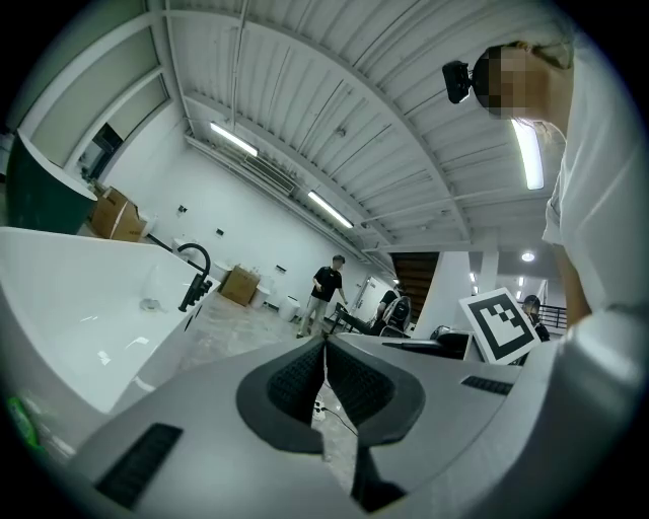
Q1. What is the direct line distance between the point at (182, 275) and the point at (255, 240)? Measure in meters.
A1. 2.55 metres

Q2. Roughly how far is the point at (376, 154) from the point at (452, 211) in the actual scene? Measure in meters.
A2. 1.27 metres

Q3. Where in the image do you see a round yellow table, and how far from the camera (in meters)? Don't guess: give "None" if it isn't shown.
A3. None

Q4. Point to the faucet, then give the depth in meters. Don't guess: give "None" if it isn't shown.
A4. (194, 289), 0.57 metres

